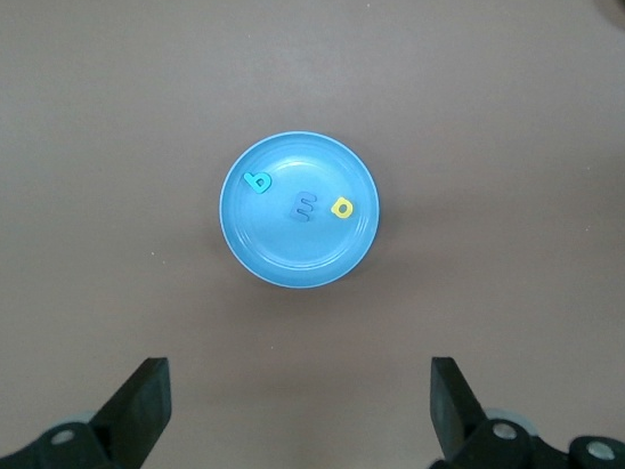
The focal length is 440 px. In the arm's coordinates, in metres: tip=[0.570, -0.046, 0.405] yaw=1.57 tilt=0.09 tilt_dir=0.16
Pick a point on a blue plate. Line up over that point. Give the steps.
Blue plate: at (299, 201)
Where the gripper would land: (316, 191)
Offset right in the picture ≈ -0.022 m
Offset up in the picture ≈ -0.012 m
Picture right, in the arm's axes = (cos(yaw), sin(yaw)) = (cos(1.57), sin(1.57)) = (0.001, 1.000)
Picture up, in the arm's axes = (-sin(yaw), cos(yaw)) = (-1.000, 0.001)
Move = offset right × picture right + offset up × picture up = -0.022 × (0.001, 1.000) + (-0.012) × (-1.000, 0.001) = (0.012, -0.022) m
New position = tip + move = (0.570, -0.046) + (0.012, -0.022) = (0.582, -0.068) m
Distance to move = √(0.012² + (-0.022)²) = 0.025 m
Already lined up (within 0.02 m)? 0.025 ≥ 0.02, so no
